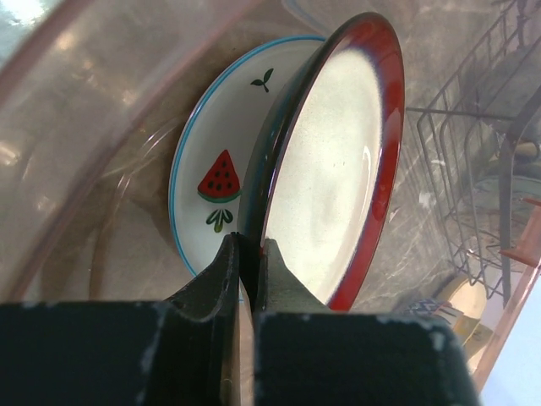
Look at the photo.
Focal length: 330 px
**Question:** Is point <86, 74> further away from the camera than point <167, 150>?
**Answer:** no

**Question:** Is point <45, 71> further away from the camera than point <376, 223>?
**Answer:** no

**Question:** Is point <283, 187> further away from the camera than point <73, 295>?
**Answer:** no

**Question:** Let me know the depth of point <75, 271>. (in cm)
**Answer:** around 19.7cm

**Question:** Straight-line distance, point <86, 74> to point <376, 223>, in cm?
**Answer:** around 22.8cm

**Question:** How far apart are point <167, 150> and point <45, 71> in real space, point to point, in cm?
**Answer:** around 7.3cm

